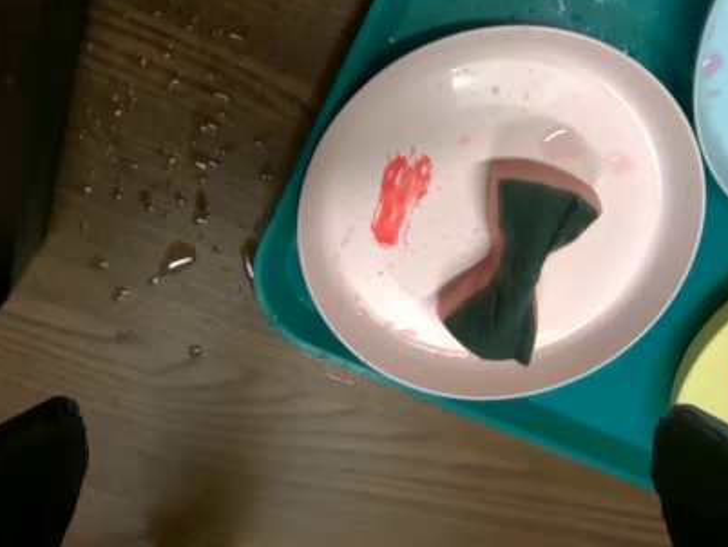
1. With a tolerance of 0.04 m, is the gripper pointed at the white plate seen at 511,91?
No
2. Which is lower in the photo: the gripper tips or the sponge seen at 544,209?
The gripper tips
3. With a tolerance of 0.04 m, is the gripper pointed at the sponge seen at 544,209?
No
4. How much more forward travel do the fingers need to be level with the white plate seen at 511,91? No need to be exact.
About 19 cm
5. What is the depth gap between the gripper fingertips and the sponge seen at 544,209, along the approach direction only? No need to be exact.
About 16 cm
